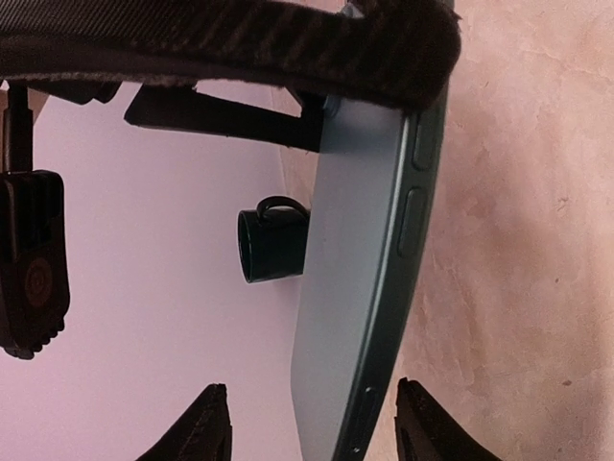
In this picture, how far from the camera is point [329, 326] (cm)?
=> Estimated at 8.0 centimetres.
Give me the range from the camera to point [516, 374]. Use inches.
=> About 5.8 inches from the camera.
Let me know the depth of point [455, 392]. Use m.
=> I'd estimate 0.194 metres.
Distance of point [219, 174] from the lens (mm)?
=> Depth: 538 millimetres.
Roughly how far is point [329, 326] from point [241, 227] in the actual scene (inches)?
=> Estimated: 14.5 inches.
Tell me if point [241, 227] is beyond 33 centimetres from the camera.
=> Yes.
